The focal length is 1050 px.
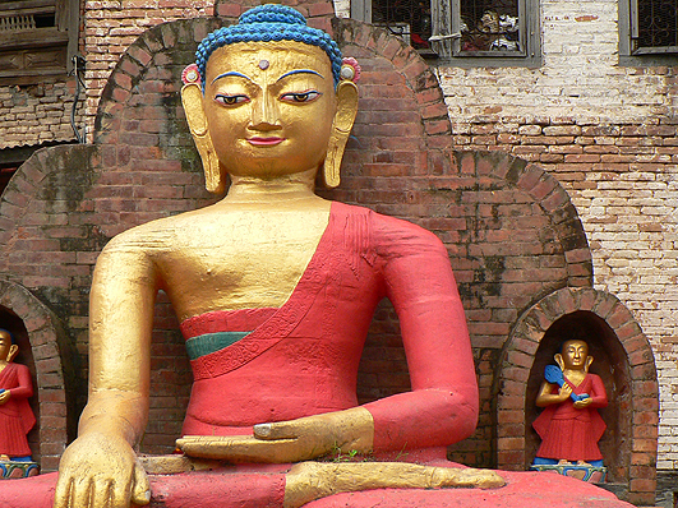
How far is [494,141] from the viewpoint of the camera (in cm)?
898

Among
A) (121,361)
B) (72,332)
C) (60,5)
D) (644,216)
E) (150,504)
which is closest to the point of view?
(150,504)

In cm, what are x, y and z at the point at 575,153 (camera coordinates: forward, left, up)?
(899, -202, 86)

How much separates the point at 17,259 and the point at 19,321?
352 mm

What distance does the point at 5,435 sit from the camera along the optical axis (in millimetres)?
5573

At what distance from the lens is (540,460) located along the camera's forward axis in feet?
18.4

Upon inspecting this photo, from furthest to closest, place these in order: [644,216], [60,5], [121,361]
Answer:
[60,5] → [644,216] → [121,361]

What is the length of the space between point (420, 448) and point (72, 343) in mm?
2165

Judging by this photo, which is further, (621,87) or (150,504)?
(621,87)

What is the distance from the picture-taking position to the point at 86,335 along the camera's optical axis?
5.78 metres

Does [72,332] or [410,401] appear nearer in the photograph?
[410,401]

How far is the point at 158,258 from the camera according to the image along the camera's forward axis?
5.10m

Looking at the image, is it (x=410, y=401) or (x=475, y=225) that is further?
(x=475, y=225)

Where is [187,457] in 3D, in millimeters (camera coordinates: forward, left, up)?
(4445, 648, -868)

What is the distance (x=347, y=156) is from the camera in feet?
19.9

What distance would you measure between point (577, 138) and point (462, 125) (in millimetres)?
994

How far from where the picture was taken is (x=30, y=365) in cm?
574

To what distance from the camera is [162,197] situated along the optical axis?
5977 mm

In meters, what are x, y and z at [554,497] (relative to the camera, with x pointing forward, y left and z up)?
(4.14, -0.85, -0.96)

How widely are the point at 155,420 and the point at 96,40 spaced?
4.30 metres

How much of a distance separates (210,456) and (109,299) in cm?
103

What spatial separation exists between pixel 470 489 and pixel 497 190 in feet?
7.20

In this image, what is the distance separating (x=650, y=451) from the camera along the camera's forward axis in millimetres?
5494
